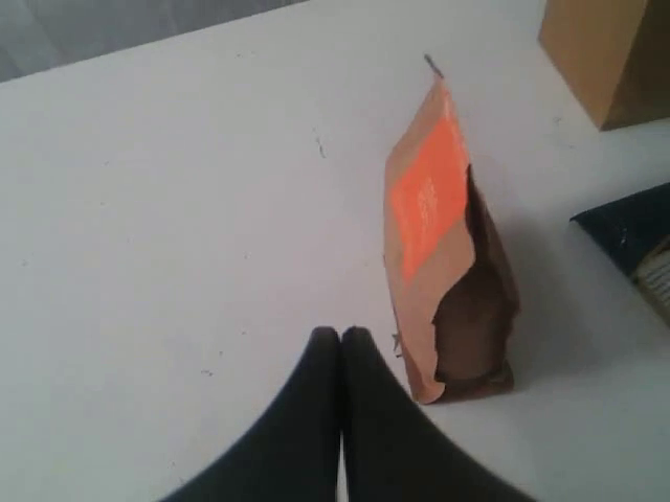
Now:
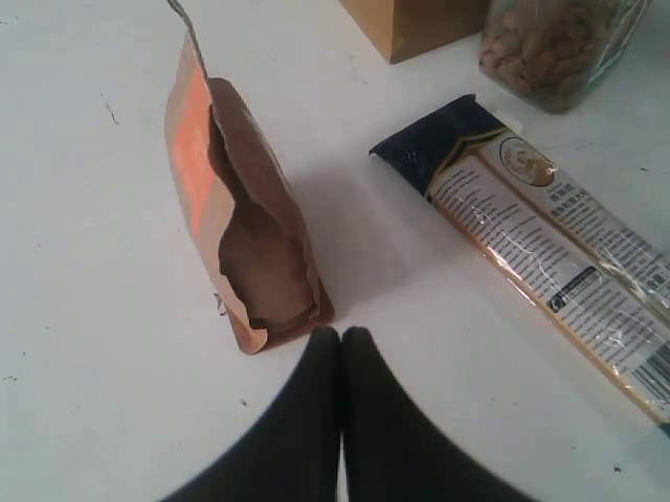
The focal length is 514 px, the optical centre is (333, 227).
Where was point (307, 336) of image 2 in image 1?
[481, 398]
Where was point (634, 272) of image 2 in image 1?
out of view
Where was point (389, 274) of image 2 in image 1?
[580, 354]
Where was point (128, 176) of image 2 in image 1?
[325, 205]
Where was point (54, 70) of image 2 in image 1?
[274, 102]
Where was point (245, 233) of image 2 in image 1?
[467, 290]
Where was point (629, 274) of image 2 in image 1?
out of view
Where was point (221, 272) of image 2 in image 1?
[432, 321]
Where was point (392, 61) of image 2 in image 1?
[603, 127]
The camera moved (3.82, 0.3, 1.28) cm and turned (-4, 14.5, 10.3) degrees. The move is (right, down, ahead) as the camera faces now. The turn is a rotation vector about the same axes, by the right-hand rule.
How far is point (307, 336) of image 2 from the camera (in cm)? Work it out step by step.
Same point in image 1: (481, 398)
Lens distortion: small
Corrected for the turn = (481, 398) rotated by (4, -14.5, -10.3) degrees = (369, 336)
Disparity in x = 369 - 307 = 62 px
Pixels from centre = 369 - 333 = 36 px
Depth = (focal length * move right - pixels from centre * move ahead) / disparity = (514 * 3.82 - 36 * 1.28) / 62 = (1963.48 - 46.08) / 62 = 1917.4 / 62 = 30.9 cm
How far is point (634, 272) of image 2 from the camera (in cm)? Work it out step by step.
Same point in image 1: out of view, so can't triangulate
Estimated depth ≈ 29.9 cm
